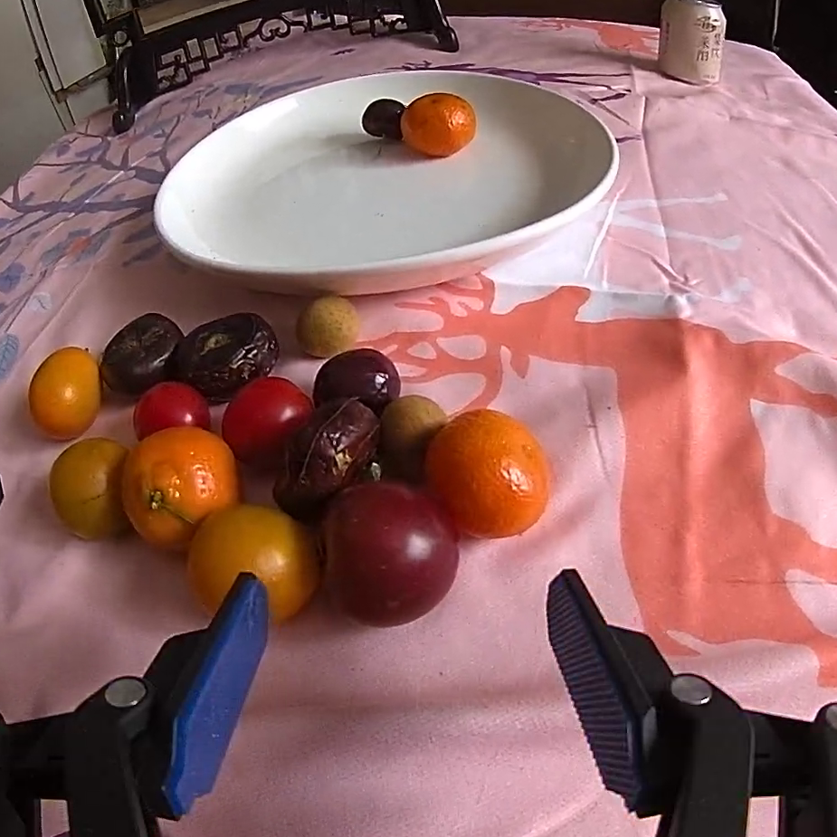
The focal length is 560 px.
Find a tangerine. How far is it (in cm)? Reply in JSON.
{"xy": [436, 125], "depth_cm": 28.5}
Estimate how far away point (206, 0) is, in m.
1.04
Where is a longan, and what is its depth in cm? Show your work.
Location: (329, 324)
Edges: (298, 339), (357, 314)
Size in pixels = sqrt((357 - 298)**2 + (339 - 314)**2) = 64 px
Actual size ~ 2.5 cm
Distance from the camera = focal length * actual size / size in pixels = 560 * 2.5 / 64 = 21.9 cm
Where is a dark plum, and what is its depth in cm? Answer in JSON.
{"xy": [383, 118], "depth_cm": 31.2}
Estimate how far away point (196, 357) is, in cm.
20.7
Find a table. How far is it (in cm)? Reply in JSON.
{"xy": [828, 665], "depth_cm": 12.0}
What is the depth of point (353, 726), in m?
0.13
